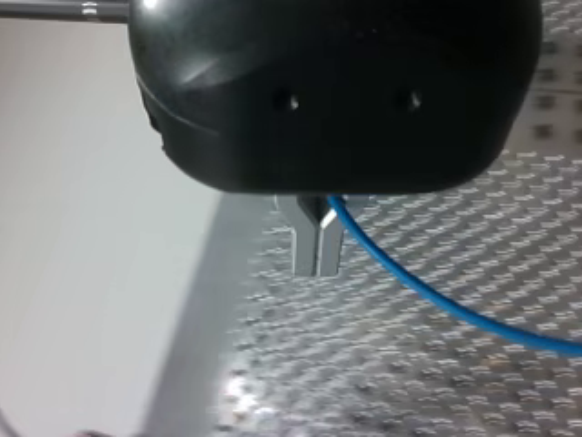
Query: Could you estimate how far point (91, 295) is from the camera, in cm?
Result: 47.8 cm
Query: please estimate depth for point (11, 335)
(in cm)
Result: 46.9 cm
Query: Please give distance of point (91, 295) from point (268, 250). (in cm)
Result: 16.4 cm
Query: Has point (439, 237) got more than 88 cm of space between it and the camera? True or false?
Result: false
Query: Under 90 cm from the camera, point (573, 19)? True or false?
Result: true
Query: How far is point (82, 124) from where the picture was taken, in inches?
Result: 23.5 in
